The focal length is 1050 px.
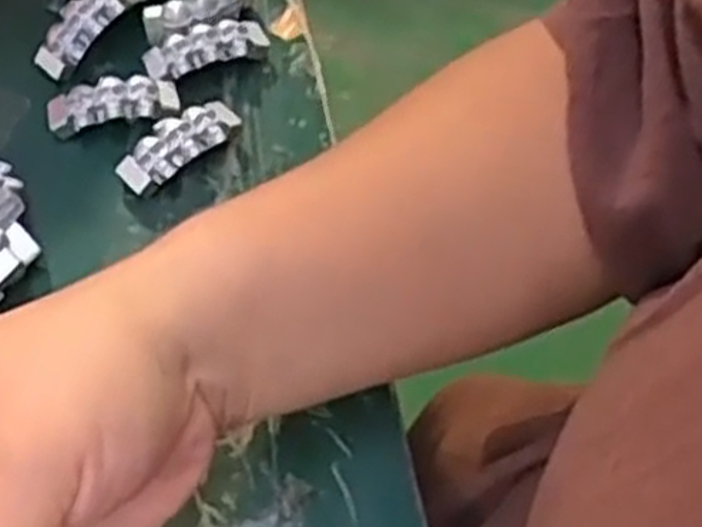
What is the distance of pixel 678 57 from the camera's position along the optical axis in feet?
1.032

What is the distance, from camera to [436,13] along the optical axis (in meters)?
1.450

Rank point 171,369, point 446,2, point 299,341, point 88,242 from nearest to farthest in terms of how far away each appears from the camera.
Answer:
point 171,369, point 299,341, point 88,242, point 446,2

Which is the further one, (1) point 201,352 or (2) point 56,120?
(2) point 56,120

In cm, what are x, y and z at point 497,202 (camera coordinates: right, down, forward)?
(4.1, -1.8, 31.4)

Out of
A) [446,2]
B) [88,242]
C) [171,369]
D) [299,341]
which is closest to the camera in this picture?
[171,369]

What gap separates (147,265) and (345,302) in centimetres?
5.8

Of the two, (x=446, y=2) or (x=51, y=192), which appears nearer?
(x=51, y=192)

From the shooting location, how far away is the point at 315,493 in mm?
321

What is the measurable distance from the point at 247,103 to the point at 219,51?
0.022m

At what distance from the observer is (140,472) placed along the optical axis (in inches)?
9.27

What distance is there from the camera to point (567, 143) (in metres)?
0.320

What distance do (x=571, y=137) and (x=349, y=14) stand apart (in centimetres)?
110.1

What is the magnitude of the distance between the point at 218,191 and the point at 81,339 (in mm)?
144

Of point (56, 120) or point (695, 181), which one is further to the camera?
point (56, 120)

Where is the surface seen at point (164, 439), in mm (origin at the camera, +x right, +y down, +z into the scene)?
(-44, 41, 243)

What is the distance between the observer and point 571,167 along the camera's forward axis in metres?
0.320

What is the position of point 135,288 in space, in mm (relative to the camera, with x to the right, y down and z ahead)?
(-53, 6, 256)

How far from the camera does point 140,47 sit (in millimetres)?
397

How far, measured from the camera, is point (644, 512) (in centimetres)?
23.3

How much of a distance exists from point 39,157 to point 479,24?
1175 millimetres

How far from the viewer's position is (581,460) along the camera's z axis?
0.899 ft

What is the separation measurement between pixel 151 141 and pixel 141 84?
0.082 feet
